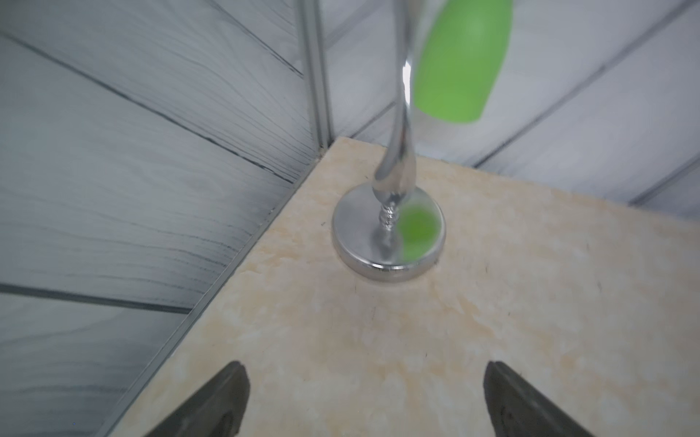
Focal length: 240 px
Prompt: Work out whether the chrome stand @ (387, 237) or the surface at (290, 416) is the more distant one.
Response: chrome stand @ (387, 237)

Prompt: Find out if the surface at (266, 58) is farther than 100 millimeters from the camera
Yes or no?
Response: yes

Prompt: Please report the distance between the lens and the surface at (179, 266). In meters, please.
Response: 0.251

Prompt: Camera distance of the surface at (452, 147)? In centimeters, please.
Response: 36.5

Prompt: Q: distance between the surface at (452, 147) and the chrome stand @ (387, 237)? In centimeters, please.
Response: 18.6

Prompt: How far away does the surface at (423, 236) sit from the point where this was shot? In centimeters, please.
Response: 28.3

